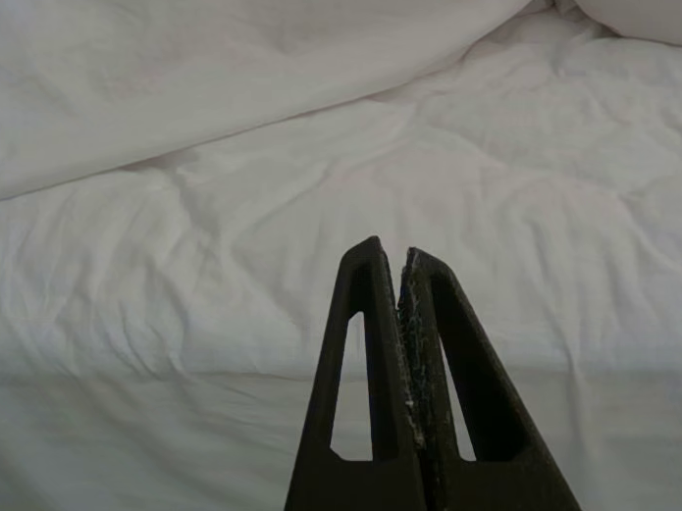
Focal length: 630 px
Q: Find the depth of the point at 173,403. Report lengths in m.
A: Looks like 0.386 m.
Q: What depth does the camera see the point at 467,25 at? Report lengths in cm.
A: I'd estimate 56.8 cm.
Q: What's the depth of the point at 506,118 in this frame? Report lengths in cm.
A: 51.7 cm, roughly.
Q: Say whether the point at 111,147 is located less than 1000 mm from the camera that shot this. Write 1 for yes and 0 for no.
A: 1
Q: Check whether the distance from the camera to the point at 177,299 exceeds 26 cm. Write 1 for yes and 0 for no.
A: 1
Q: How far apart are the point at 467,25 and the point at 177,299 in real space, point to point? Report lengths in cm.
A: The distance is about 36.1 cm.
